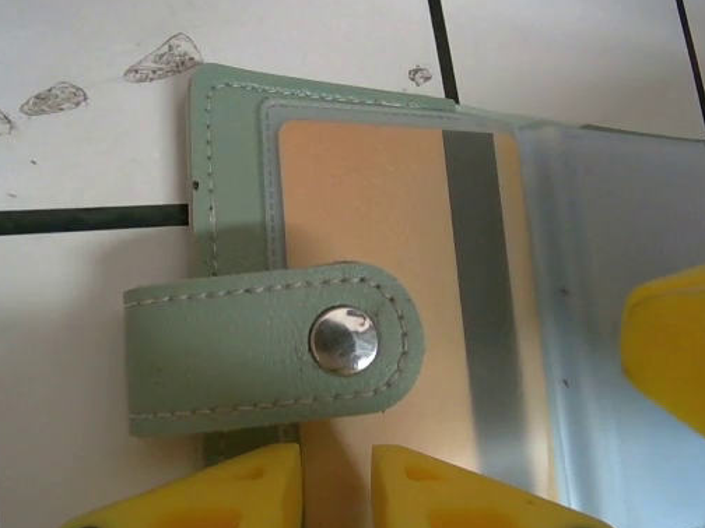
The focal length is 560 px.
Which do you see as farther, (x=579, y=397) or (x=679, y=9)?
(x=679, y=9)

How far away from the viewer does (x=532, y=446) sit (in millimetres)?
115

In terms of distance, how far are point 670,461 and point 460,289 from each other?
2.73 inches

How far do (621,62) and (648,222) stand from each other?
0.169ft

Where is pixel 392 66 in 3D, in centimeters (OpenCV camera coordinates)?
(0.9, -4.4, 12.4)

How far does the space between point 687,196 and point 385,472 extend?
0.125 metres

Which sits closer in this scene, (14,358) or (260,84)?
(14,358)

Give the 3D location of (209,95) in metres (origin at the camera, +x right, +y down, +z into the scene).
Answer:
(-0.026, -0.031, 0.100)

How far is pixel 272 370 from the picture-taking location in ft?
0.253

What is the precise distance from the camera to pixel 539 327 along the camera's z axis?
0.395 feet

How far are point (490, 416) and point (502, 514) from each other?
4.2 centimetres

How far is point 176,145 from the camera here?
0.099 meters

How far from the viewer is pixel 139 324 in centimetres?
7.7

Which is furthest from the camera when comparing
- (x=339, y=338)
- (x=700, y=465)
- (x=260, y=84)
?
(x=700, y=465)

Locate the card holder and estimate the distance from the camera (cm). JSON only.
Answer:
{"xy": [234, 349], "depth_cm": 7.7}

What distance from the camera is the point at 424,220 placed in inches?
4.40

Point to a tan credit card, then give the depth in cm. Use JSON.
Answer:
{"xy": [358, 210], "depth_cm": 10.6}

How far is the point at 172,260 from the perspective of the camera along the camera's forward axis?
0.095 m

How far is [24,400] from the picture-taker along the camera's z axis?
0.267 feet
